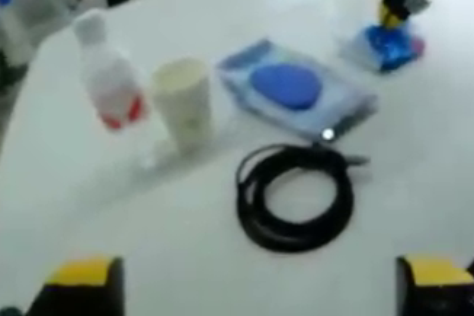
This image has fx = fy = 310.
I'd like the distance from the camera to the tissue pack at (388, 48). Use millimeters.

432 millimeters

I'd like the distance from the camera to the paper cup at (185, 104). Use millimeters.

302 millimeters

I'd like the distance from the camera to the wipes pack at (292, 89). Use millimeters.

389 millimeters

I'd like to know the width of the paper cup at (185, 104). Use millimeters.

58 millimeters

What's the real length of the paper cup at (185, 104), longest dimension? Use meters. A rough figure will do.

0.10 meters

